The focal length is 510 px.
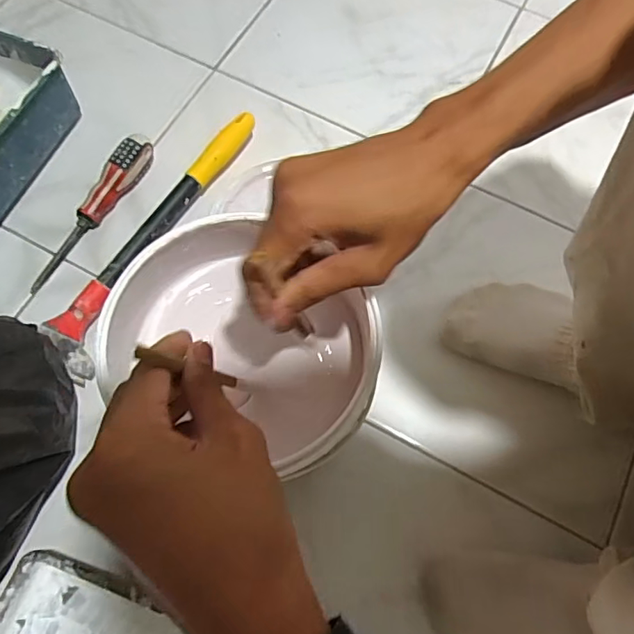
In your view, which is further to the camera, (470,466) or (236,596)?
(470,466)

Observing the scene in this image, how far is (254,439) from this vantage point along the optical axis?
0.752 feet

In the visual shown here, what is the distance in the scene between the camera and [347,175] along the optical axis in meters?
0.256

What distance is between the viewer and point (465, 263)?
56.8cm

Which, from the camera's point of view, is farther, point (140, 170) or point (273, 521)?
point (140, 170)

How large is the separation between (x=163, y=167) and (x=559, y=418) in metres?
0.512

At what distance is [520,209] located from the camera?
0.580 m

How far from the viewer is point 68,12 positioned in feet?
2.230

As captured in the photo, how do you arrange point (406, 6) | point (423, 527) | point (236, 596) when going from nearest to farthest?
point (236, 596) → point (423, 527) → point (406, 6)

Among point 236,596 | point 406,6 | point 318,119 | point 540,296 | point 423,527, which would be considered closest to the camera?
point 236,596

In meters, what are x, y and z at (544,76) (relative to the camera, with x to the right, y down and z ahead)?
(0.118, -0.125, 0.265)

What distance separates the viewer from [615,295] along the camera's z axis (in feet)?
1.096

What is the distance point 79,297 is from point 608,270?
0.460 metres

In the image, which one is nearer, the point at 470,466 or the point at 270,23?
the point at 470,466

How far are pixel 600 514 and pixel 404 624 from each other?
0.209 metres

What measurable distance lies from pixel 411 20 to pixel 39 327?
0.609 m

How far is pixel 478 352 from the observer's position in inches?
19.82

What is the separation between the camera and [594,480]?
0.488m

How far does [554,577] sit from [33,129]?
2.181 ft

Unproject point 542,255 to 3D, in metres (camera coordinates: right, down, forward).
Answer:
(0.255, -0.069, 0.577)

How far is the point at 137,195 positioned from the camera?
579 mm

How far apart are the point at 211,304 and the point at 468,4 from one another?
60.1 cm

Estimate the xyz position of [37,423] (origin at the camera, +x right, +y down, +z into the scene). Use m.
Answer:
(-0.221, 0.085, 0.406)
